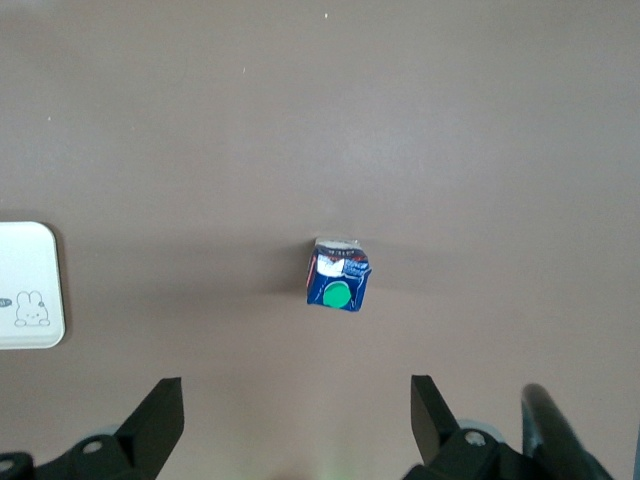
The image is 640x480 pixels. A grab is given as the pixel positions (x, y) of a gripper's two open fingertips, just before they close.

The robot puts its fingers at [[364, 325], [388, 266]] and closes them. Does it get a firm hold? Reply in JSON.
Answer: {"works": false, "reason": "misses"}

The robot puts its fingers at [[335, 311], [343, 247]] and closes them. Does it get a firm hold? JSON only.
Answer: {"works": true}

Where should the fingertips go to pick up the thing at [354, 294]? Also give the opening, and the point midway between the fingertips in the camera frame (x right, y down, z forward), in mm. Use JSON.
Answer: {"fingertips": [[306, 273], [372, 285]], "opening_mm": 89, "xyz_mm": [22, 51, 513]}

